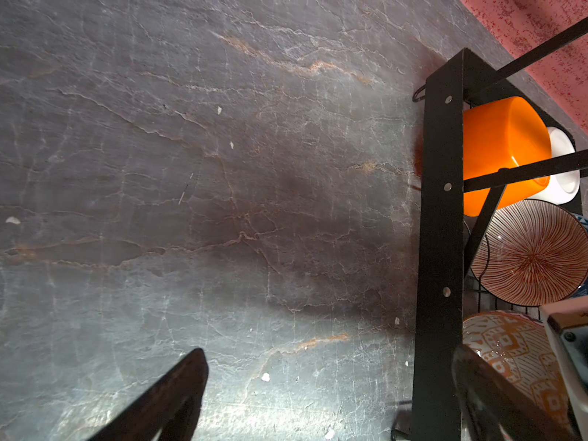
- Must the jaws be moved left so they line up with the glossy red-striped bowl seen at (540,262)?
A. No B. Yes
- A
- Must the jaws be moved left so they line up with the dish rack seen at (451,296)?
A. No B. Yes
- A
- Report the distance the glossy red-striped bowl lies ahead of the fingertips along the gripper's heading.
A. 392mm B. 182mm
- B
- How much more forward travel do the fingers need to be level with the dish rack seen at (451,296)?
A. 67mm B. 103mm
- B
